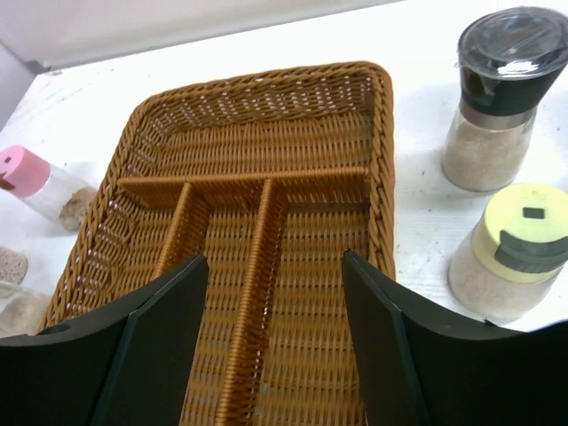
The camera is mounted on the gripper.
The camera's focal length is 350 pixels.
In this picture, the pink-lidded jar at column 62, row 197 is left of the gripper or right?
Hmm, left.
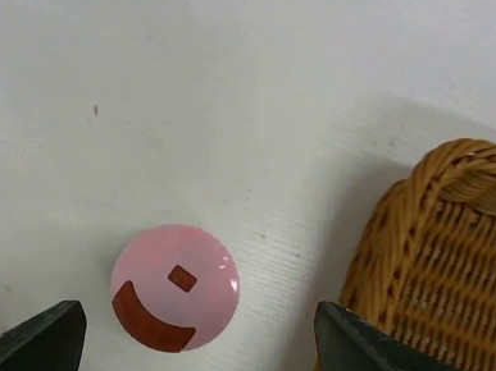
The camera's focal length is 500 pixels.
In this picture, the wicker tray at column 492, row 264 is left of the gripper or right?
Hmm, right.
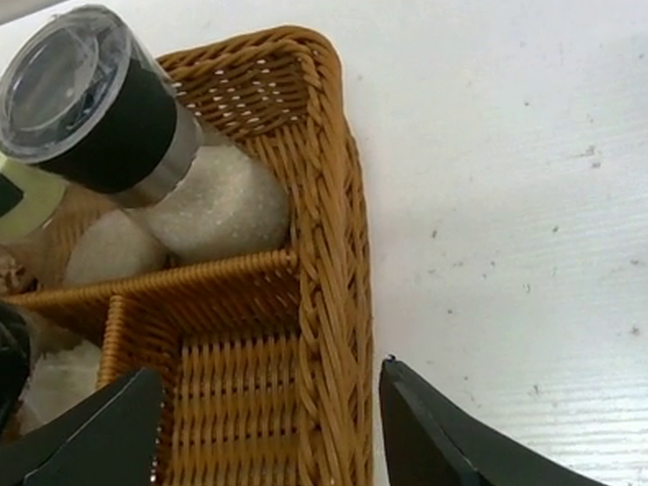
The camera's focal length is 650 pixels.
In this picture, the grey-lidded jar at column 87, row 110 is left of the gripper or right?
Hmm, left.
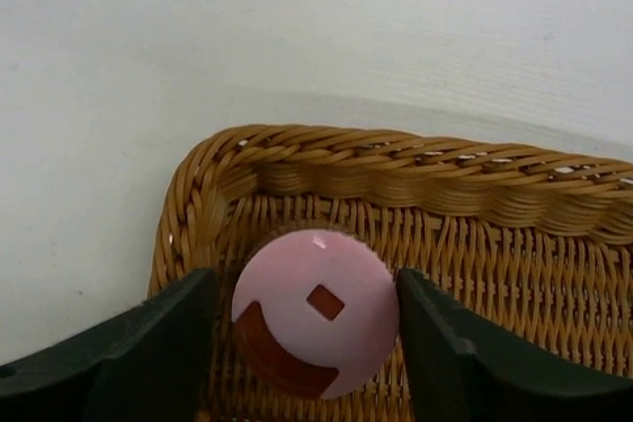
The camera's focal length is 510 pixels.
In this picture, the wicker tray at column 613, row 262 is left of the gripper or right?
Hmm, right.
